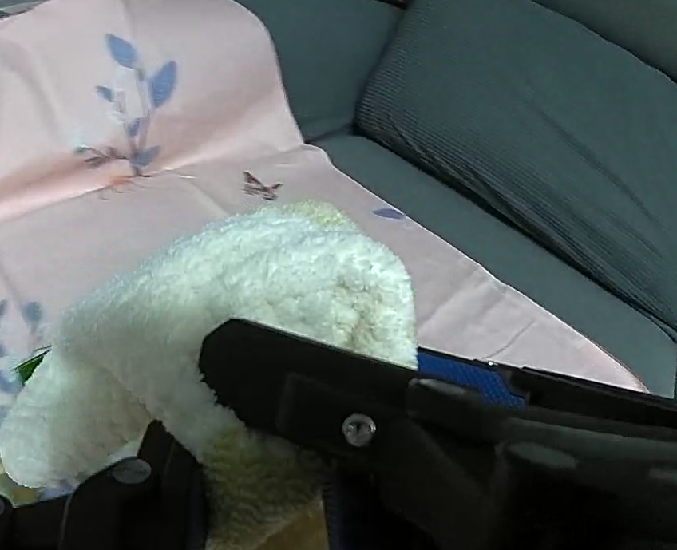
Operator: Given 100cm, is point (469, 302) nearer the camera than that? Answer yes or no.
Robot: Yes.
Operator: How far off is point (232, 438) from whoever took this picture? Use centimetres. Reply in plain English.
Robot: Point (232, 438) has a depth from the camera of 8.8cm.
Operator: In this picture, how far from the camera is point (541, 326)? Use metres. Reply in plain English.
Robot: Point (541, 326) sits 0.528m from the camera.
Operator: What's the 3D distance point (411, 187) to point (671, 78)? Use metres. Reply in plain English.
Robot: A string stretched from point (411, 187) to point (671, 78) would measure 0.496m.
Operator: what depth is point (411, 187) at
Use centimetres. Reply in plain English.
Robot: Seen from the camera, point (411, 187) lies at a depth of 72.3cm.
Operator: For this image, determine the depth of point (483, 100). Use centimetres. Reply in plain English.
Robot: Point (483, 100) sits 69.7cm from the camera.
